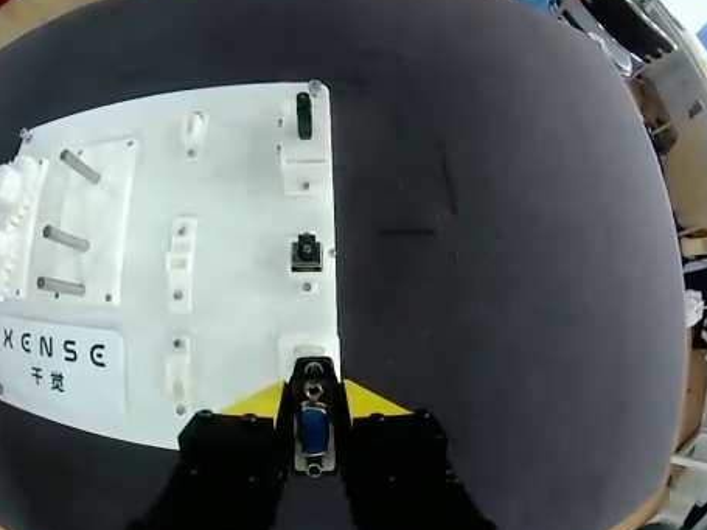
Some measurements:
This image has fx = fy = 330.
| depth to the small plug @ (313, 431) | 97 millimetres |
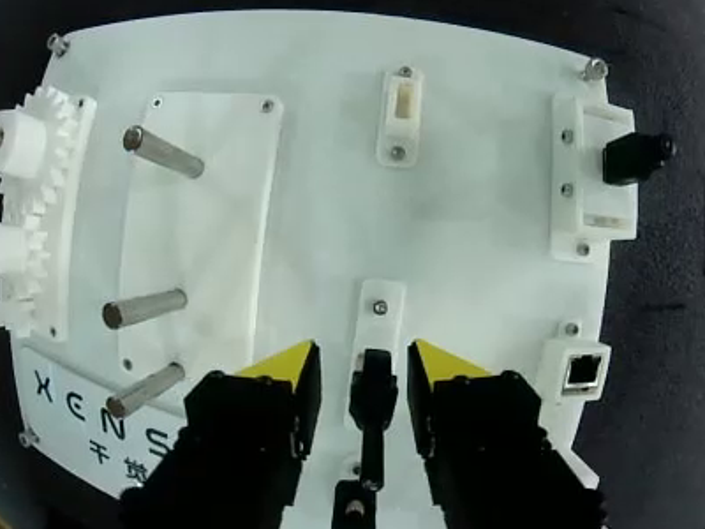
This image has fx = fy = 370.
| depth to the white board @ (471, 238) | 131 millimetres |
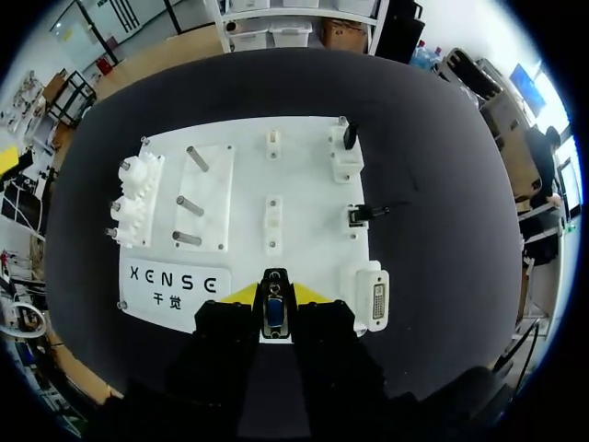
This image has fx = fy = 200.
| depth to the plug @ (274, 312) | 94 millimetres |
